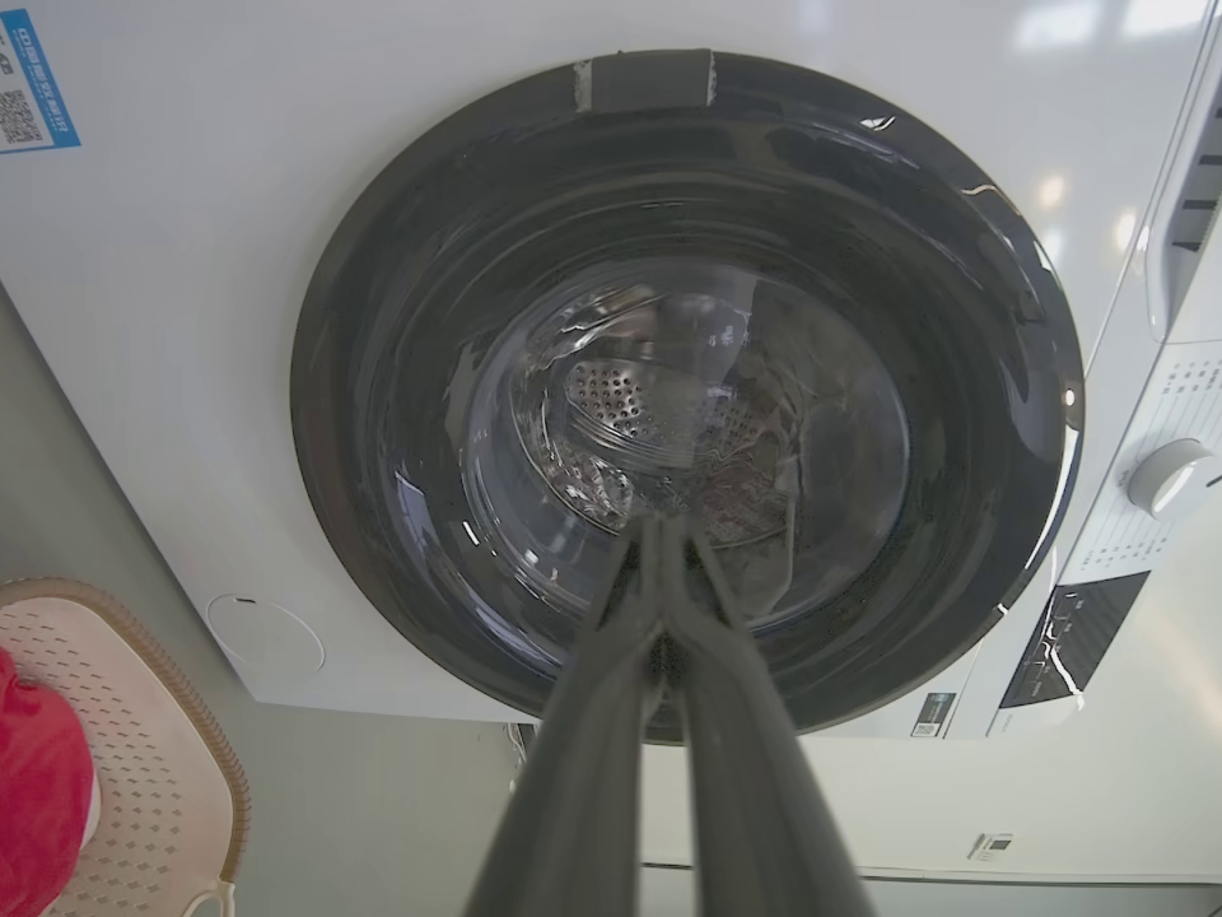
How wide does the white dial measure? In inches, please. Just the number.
1.9
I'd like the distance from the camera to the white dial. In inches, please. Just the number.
13.7
